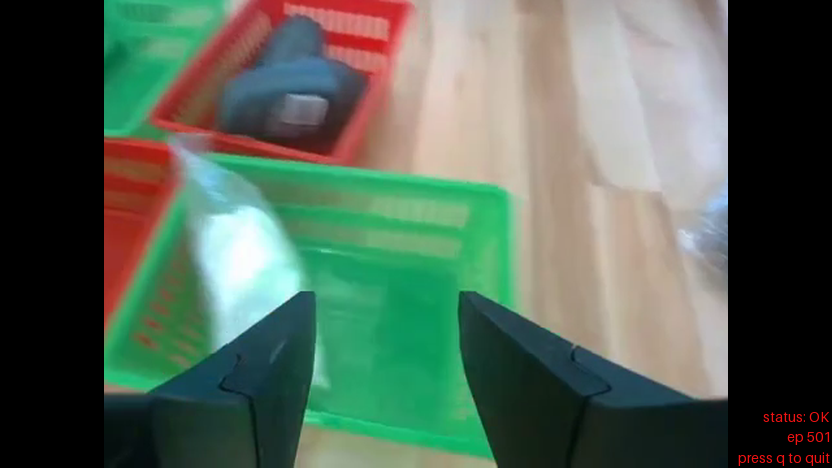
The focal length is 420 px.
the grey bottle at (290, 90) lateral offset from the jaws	4.5 cm left
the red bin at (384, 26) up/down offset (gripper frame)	9.4 cm up
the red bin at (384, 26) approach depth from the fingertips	22.6 cm
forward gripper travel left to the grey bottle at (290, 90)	14.1 cm
